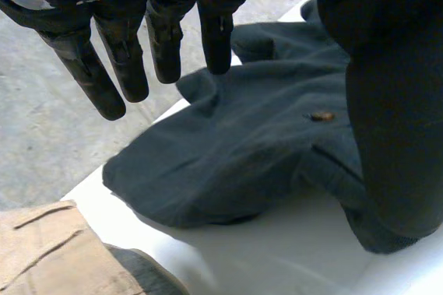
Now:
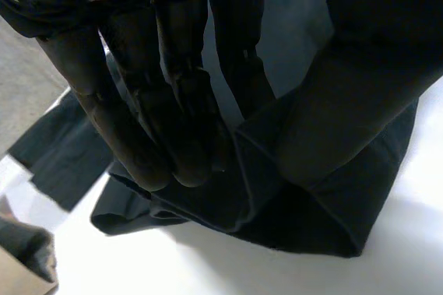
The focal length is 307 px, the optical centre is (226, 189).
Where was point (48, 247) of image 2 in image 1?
out of view
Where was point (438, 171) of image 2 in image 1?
out of view
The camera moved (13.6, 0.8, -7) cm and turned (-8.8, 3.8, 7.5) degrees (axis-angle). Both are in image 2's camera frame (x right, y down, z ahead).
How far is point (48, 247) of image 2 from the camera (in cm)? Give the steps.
In image 1: out of view, so can't triangulate
Depth by eye ≈ 26.1 cm
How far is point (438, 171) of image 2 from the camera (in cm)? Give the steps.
In image 1: out of view, so can't triangulate
Depth by eye ≈ 14.4 cm
